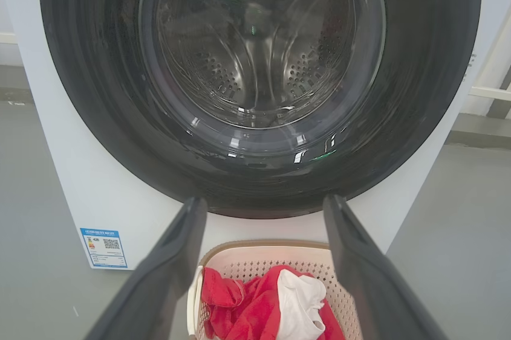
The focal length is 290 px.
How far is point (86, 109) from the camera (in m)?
0.37
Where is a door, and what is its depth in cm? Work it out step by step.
Pixel: (88, 96)
Edge pixels: (61, 82), (459, 82)
Apparent size = 459 - 61 = 398 px
Real size ≈ 48.7 cm
Depth = focal length · real size / apparent size = 290 · 48.7 / 398 = 35.5 cm
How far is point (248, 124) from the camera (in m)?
0.47
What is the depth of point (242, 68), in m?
0.42
